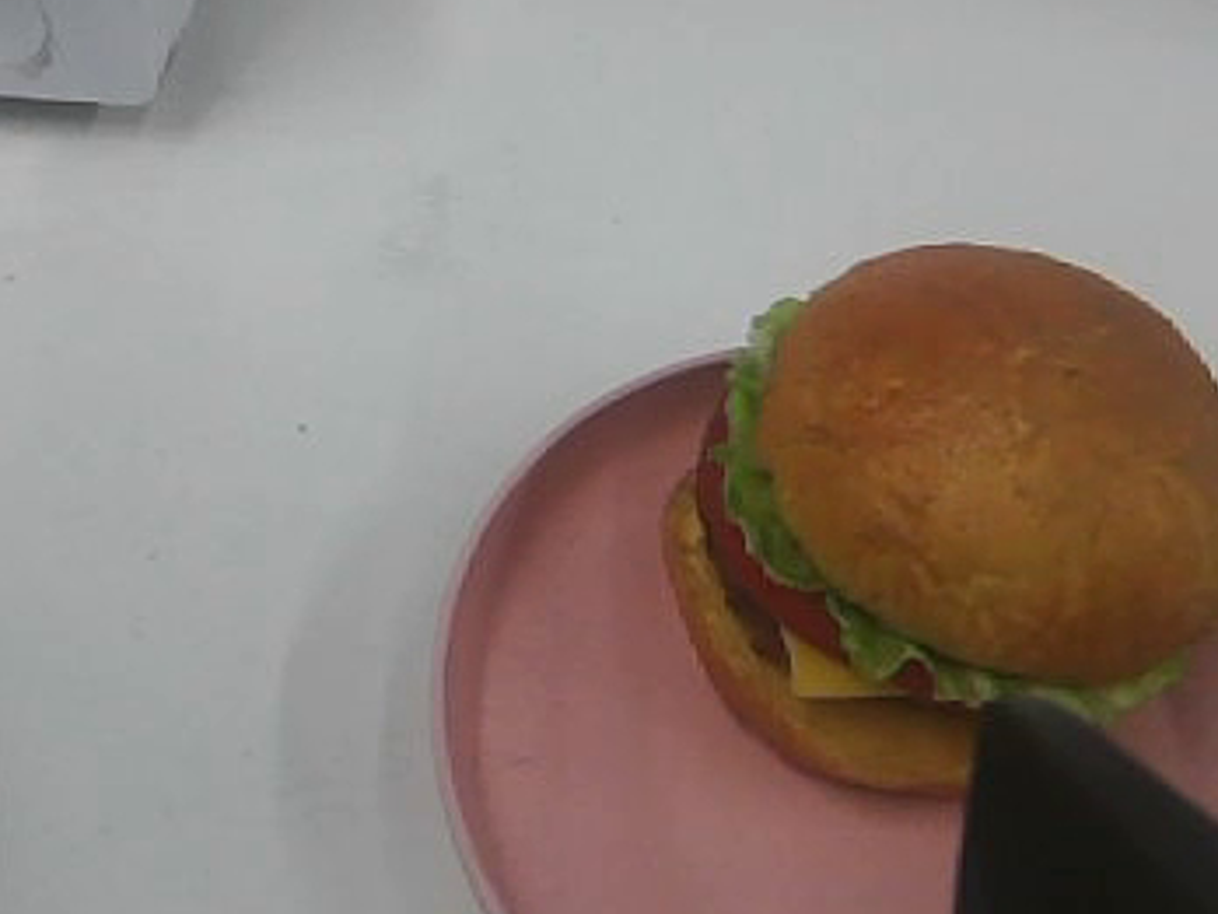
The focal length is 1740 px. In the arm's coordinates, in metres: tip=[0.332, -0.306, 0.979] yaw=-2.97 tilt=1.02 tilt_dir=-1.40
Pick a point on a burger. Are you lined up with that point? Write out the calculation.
Burger: pixel (964, 506)
Going straight down, the gripper lands: below the picture
Offset right in the picture ≈ 0.098 m
Offset up in the picture ≈ 0.134 m
Picture right, in the arm's axes = (cos(yaw), sin(yaw)) = (cos(-2.97), sin(-2.97)) = (-0.985, -0.171)
Picture up, in the arm's axes = (-sin(yaw), cos(yaw)) = (0.171, -0.985)
Move = offset right · picture right + offset up · picture up = 0.098 · (-0.985, -0.171) + 0.134 · (0.171, -0.985) = (-0.074, -0.149) m
New position = tip + move = (0.332, -0.306) + (-0.074, -0.149) = (0.258, -0.455) m
Distance to move = √((-0.074)² + (-0.149)²) = 0.166 m
Lined up (within 0.02 m)? 0.166 ≥ 0.02, so no
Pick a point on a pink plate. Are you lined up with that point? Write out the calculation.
Pink plate: pixel (596, 807)
Going straight down, the gripper lands: below the picture
Offset right in the picture ≈ 0.032 m
Offset up in the picture ≈ 0.106 m
Picture right, in the arm's axes = (cos(yaw), sin(yaw)) = (cos(-2.97), sin(-2.97)) = (-0.985, -0.171)
Picture up, in the arm's axes = (-sin(yaw), cos(yaw)) = (0.171, -0.985)
Move = offset right · picture right + offset up · picture up = 0.032 · (-0.985, -0.171) + 0.106 · (0.171, -0.985) = (-0.013, -0.110) m
New position = tip + move = (0.332, -0.306) + (-0.013, -0.110) = (0.319, -0.416) m
Distance to move = √((-0.013)² + (-0.110)²) = 0.111 m
Lined up (within 0.02 m)? 0.111 ≥ 0.02, so no
